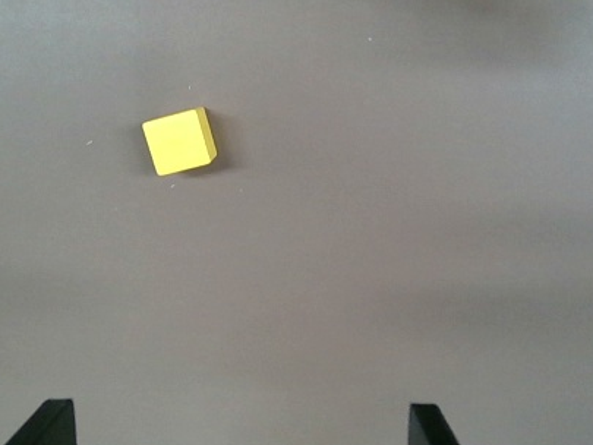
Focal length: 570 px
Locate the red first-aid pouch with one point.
not found

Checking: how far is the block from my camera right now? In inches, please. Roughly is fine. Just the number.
19

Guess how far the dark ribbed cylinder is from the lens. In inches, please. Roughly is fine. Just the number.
no dark ribbed cylinder visible

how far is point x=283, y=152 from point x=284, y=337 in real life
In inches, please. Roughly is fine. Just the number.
8

